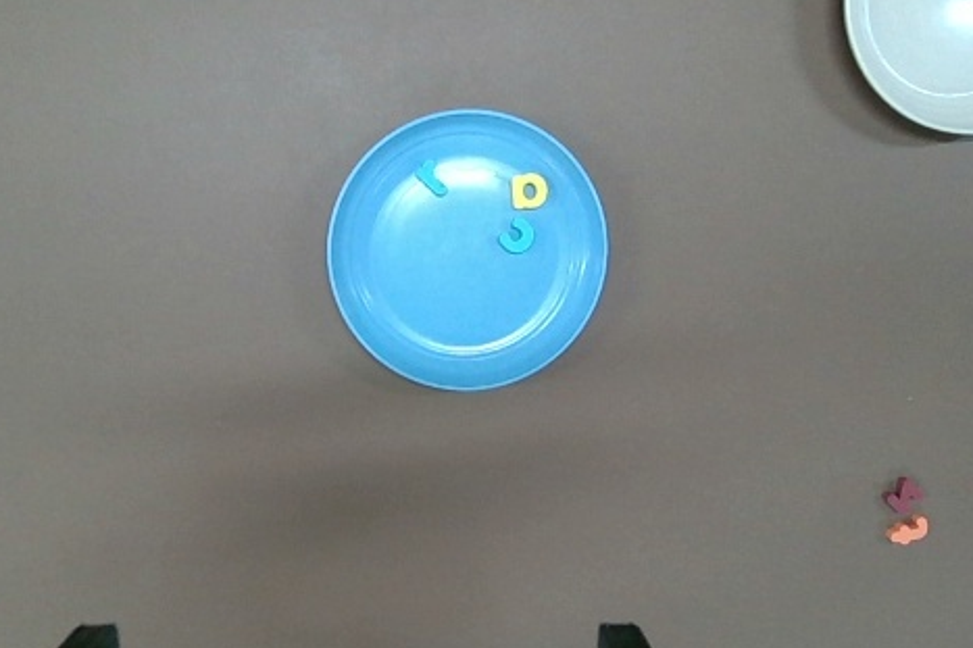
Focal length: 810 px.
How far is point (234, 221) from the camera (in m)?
0.583
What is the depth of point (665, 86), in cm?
57.8
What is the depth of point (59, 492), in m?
0.613
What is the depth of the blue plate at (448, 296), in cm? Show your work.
Actual size ≈ 19.9 cm
Opposite edges: (328, 251), (609, 251)
Size in the image = 609 - 328 = 281 px
Depth = focal length · actual size / size in the image = 810 · 19.9 / 281 = 57.4 cm
